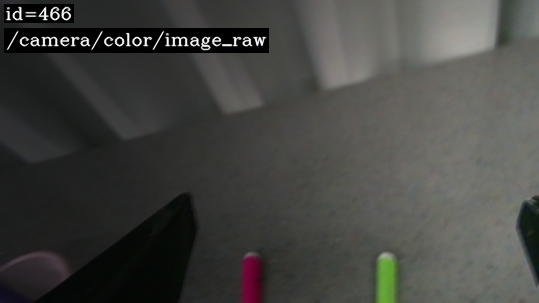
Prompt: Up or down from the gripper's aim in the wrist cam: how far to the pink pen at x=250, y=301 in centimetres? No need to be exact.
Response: 23 down

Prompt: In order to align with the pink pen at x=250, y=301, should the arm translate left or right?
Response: left

